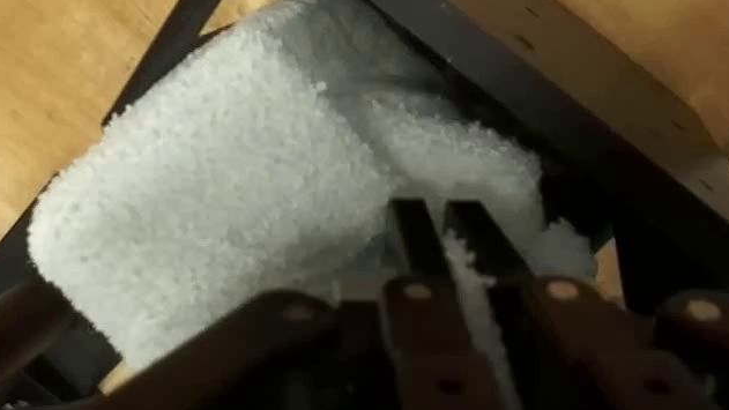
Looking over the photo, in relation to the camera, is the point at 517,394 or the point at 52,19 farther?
the point at 52,19

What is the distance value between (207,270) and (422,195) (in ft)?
0.15

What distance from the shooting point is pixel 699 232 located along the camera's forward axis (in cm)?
18.3

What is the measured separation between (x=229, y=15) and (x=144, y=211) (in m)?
0.18

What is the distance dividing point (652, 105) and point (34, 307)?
228 millimetres

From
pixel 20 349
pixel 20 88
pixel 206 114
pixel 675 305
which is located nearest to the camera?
pixel 675 305

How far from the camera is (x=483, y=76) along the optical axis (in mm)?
179

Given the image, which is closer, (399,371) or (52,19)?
(399,371)

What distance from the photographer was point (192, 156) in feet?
0.53

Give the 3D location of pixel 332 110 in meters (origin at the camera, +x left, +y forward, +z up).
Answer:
(0.007, 0.168, 0.019)

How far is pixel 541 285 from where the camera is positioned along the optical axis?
0.13 metres

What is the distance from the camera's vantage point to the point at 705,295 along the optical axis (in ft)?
0.43

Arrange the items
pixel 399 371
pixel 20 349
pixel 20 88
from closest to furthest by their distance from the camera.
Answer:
pixel 399 371
pixel 20 349
pixel 20 88

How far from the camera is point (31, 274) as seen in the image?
0.34 meters

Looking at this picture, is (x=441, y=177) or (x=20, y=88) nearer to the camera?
(x=441, y=177)

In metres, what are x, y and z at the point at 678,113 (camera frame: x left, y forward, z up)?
(-0.096, 0.269, 0.029)

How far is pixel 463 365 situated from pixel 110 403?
0.139 ft

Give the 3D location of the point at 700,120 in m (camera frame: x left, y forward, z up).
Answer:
(-0.111, 0.293, 0.029)

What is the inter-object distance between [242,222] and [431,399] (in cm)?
7.2

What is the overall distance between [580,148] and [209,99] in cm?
7.8

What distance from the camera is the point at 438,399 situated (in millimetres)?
98

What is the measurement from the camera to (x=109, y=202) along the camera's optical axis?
0.16 meters

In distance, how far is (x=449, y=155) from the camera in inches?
7.01
